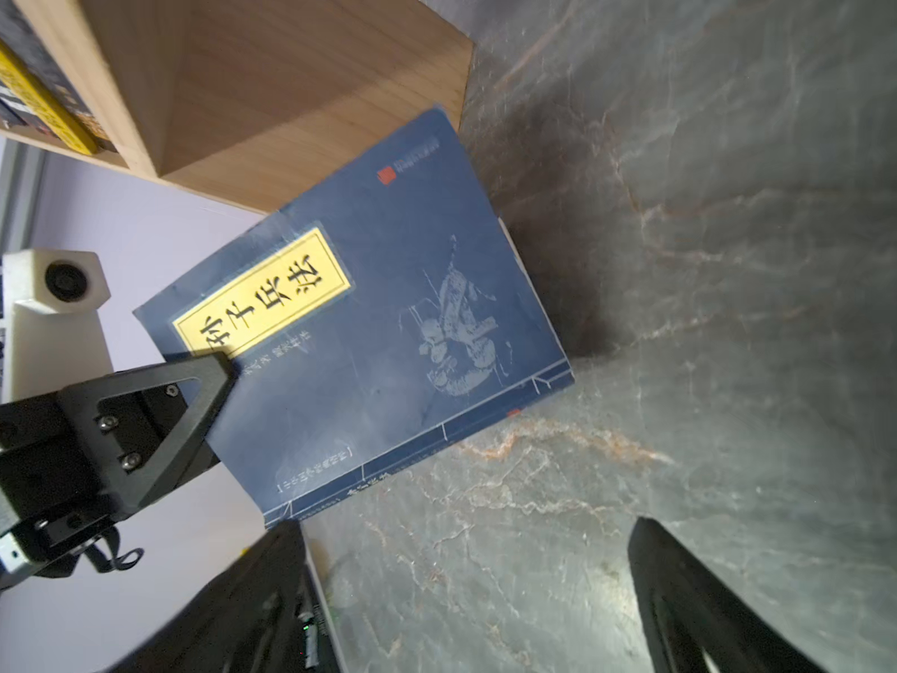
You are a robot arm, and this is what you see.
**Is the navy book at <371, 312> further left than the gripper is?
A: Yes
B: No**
A: Yes

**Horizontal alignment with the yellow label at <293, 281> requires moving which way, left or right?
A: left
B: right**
A: left

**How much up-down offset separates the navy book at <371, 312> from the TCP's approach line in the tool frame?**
11 mm up.

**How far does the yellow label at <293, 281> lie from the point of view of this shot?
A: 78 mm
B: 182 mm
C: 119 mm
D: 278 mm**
B: 182 mm

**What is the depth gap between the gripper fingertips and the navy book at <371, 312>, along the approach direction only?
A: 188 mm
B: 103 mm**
B: 103 mm

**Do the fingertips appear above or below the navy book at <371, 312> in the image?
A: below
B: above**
A: below

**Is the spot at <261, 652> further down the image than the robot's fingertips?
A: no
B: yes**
B: yes

